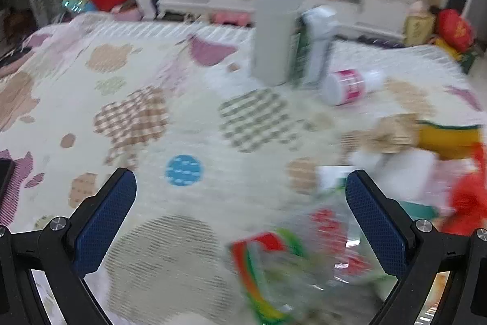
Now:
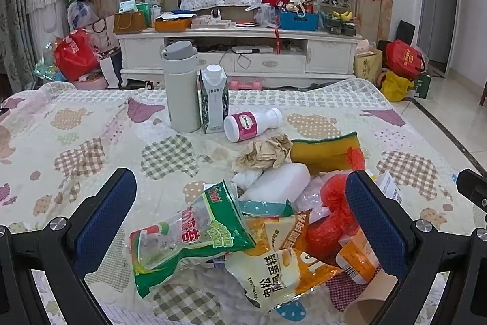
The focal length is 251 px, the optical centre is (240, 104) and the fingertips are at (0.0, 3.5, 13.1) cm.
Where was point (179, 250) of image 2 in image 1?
[333, 283]
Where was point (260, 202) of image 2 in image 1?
[396, 201]
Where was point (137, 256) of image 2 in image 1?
[256, 284]
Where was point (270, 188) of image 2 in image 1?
[403, 181]
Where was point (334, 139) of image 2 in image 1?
[461, 128]
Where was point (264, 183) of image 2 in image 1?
[394, 173]
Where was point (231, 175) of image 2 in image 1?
[343, 153]
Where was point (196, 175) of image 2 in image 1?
[300, 149]
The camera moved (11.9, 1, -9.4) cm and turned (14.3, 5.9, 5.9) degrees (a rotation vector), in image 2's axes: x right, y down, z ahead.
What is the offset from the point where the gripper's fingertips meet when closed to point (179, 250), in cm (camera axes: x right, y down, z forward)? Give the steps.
Match in image 1: (333, 283)
Lens distortion: too large to triangulate
Depth by eye: about 18.9 cm
Right of the camera: about -5.4 cm
Down from the camera: about 12.8 cm
From the fingertips = (right, down, depth) - fingertips = (-5.4, 12.8, 18.9) - (0.0, 3.5, 13.1) = (-5.4, 9.3, 5.8) cm
Would closing now pinch that exact spot? no
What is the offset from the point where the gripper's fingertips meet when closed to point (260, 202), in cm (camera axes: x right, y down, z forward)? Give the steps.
Match in image 1: (396, 201)
Lens distortion: too large to triangulate
Depth by eye: about 26.3 cm
Right of the camera: about 2.2 cm
Down from the camera: about 10.9 cm
From the fingertips = (right, down, depth) - fingertips = (2.2, 10.9, 26.3) - (0.0, 3.5, 13.1) = (2.2, 7.4, 13.2) cm
Would closing now pinch that exact spot? no
